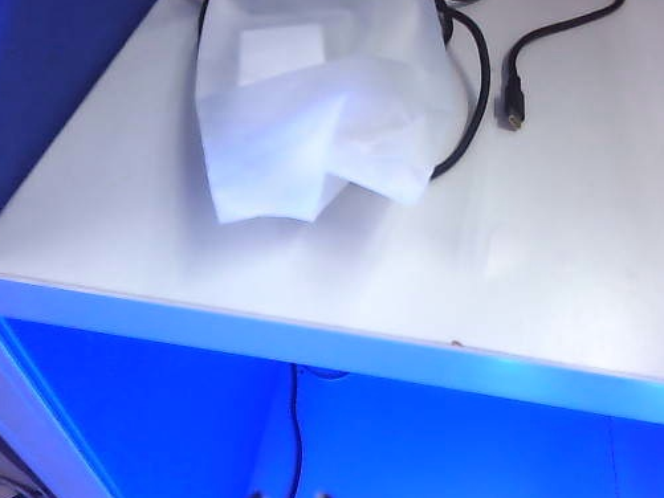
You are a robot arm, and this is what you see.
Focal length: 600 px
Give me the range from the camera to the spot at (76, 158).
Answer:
249 millimetres
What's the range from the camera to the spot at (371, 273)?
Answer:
211 millimetres
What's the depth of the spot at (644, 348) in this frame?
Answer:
193 millimetres
